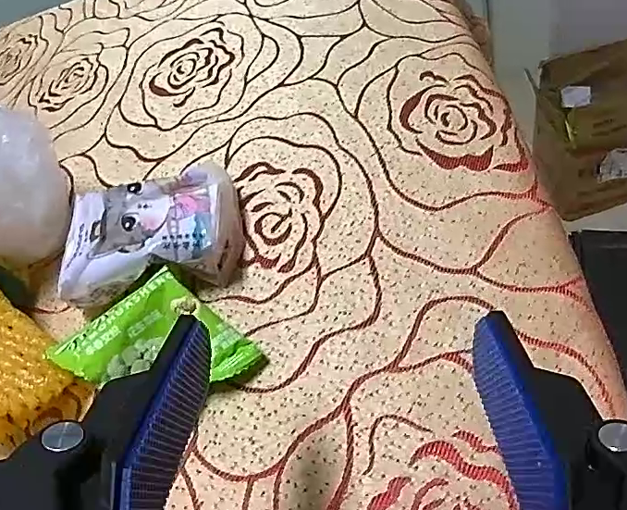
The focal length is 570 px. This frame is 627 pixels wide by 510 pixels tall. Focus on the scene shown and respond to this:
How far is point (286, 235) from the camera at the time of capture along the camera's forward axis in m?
0.227

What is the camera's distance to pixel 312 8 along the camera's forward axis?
1.119 ft

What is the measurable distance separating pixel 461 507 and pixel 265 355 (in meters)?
0.084

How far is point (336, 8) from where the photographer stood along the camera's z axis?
33.5 centimetres

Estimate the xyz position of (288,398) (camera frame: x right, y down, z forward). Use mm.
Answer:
(-9, 47, 183)

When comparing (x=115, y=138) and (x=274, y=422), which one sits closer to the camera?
(x=274, y=422)

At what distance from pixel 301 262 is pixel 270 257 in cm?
1.3

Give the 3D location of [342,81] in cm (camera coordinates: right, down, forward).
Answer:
(1.5, -8.8, 28.2)

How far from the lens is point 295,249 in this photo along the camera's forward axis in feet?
0.726

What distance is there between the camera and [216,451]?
0.578 feet

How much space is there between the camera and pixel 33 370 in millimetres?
182

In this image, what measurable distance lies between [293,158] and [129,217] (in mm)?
84

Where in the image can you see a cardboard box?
(614, 127)

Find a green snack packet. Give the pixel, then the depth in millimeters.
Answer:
(133, 338), 183 millimeters

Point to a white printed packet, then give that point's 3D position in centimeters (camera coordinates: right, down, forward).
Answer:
(153, 228), at (-5.7, -0.9, 19.8)

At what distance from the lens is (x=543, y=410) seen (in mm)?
86

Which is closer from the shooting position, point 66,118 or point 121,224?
point 121,224

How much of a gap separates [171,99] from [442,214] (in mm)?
177

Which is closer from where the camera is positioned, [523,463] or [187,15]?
[523,463]

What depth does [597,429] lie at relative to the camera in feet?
0.256
